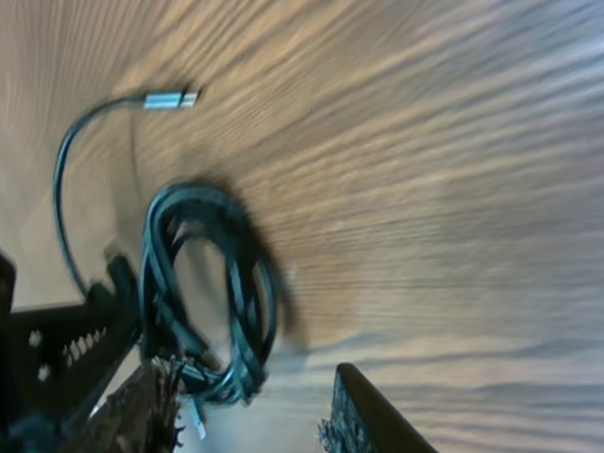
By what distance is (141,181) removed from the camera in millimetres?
303

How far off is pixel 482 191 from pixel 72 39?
0.287 m

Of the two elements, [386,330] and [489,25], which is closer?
[489,25]

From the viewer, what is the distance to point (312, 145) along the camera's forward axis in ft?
0.578

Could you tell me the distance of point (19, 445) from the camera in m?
0.223

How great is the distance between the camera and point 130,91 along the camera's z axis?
0.266 metres

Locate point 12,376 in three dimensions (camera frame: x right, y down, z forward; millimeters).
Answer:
(-146, 76, 224)

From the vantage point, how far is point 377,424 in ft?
0.224

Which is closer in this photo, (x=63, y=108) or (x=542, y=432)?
(x=542, y=432)

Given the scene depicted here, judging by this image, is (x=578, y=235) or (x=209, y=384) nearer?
(x=578, y=235)

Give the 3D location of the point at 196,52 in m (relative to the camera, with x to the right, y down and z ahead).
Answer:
(-0.048, -0.079, 0.205)

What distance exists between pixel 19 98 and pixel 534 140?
0.490m

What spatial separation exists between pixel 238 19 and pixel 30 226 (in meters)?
0.614

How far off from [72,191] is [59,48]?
0.498 feet

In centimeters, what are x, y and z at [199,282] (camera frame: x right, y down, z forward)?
(-6.6, 3.6, 29.5)

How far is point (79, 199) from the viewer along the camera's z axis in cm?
42.1

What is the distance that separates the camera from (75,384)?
23.4cm

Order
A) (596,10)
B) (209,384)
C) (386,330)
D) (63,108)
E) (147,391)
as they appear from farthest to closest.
(63,108)
(209,384)
(386,330)
(596,10)
(147,391)

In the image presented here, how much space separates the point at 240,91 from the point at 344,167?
2.33 inches

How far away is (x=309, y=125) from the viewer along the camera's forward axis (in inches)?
6.83

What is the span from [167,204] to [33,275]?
69.8cm

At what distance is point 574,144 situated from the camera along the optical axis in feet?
0.378

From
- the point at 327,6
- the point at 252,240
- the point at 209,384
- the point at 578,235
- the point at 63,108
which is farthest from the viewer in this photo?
the point at 63,108
